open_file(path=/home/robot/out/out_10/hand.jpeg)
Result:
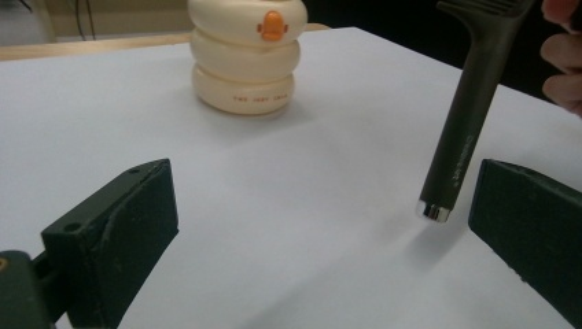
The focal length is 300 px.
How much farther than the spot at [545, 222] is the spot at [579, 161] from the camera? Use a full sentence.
The distance from the camera to the spot at [579, 161] exceeds that to the spot at [545, 222] by 24.2cm.
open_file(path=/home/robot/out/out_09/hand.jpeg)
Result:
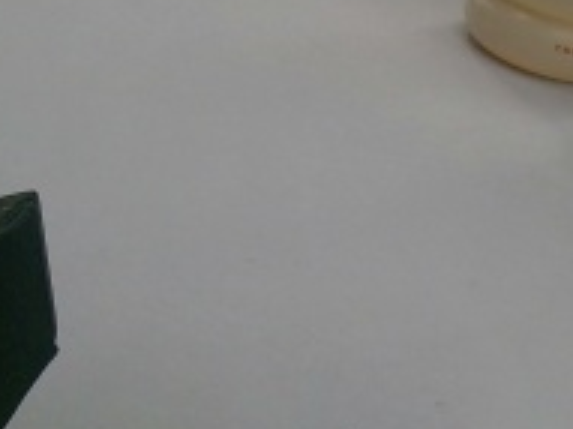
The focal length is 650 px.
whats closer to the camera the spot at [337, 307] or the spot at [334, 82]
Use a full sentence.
Between the spot at [337, 307] and the spot at [334, 82], the one closer to the camera is the spot at [337, 307].
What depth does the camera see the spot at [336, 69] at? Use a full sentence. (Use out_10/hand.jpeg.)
The estimated depth of the spot at [336, 69] from the camera is 42.2cm.
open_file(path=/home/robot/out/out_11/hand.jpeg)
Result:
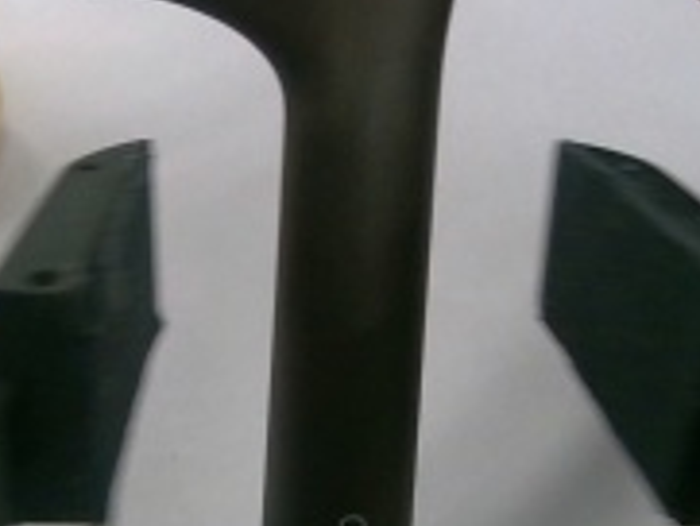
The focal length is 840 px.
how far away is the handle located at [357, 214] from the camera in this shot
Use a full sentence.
Seen from the camera, the handle located at [357, 214] lies at a depth of 8.3cm.
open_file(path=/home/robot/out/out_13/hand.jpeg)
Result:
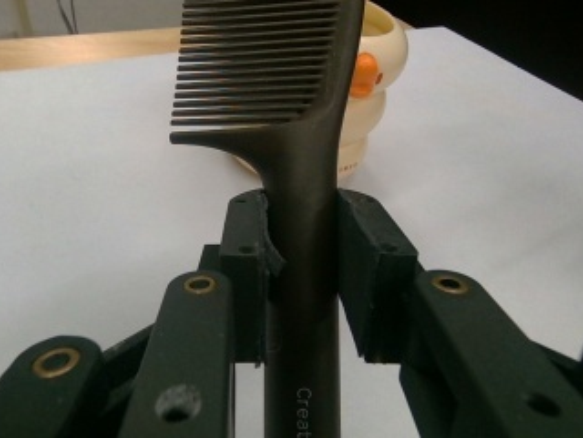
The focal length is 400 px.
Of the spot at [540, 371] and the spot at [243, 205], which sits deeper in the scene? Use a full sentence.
Comparing the spot at [540, 371] with the spot at [243, 205], the object at greater depth is the spot at [243, 205].
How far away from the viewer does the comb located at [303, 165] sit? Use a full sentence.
The comb located at [303, 165] lies at roughly 9.0cm from the camera.
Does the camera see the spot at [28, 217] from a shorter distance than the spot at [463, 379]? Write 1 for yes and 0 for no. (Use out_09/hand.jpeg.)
1
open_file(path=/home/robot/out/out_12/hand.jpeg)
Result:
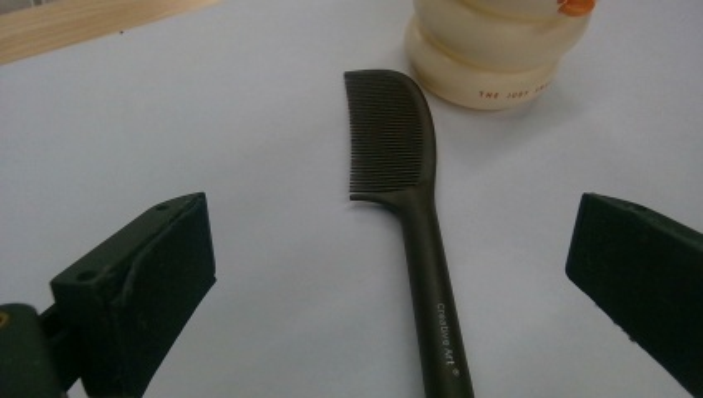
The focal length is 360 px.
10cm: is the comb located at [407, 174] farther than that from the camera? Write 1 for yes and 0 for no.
1
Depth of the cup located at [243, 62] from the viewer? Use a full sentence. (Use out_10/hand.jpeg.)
The cup located at [243, 62] has a depth from the camera of 24.7cm.
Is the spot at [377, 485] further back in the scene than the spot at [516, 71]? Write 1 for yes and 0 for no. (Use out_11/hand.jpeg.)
0
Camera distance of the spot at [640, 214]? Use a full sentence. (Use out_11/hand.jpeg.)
Along the camera's viewing axis, the spot at [640, 214] is 8.8cm out.
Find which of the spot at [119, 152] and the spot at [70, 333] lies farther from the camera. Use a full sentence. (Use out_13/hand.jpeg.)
Comparing the spot at [70, 333] and the spot at [119, 152], the more distant object is the spot at [119, 152].
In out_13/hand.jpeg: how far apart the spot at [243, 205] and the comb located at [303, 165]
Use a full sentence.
From the spot at [243, 205] to the comb located at [303, 165] it is 1.6cm.
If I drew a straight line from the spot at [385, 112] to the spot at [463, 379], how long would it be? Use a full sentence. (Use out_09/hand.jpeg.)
The straight-line distance between the spot at [385, 112] and the spot at [463, 379] is 14.9cm.
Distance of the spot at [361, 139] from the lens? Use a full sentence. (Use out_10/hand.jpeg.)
Seen from the camera, the spot at [361, 139] lies at a depth of 28.6cm.
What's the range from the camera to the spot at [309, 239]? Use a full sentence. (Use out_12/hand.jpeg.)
The spot at [309, 239] has a depth from the camera of 19.0cm.
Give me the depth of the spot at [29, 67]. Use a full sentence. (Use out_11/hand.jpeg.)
Along the camera's viewing axis, the spot at [29, 67] is 30.9cm out.
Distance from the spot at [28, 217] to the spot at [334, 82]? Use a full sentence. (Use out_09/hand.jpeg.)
Between the spot at [334, 82] and the spot at [28, 217], the distance is 24.5cm.
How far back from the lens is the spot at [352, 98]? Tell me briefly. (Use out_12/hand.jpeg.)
The spot at [352, 98] lies at roughly 23.7cm from the camera.
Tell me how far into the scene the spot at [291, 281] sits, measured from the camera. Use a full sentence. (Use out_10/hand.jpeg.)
The distance from the camera to the spot at [291, 281] is 16.1cm.
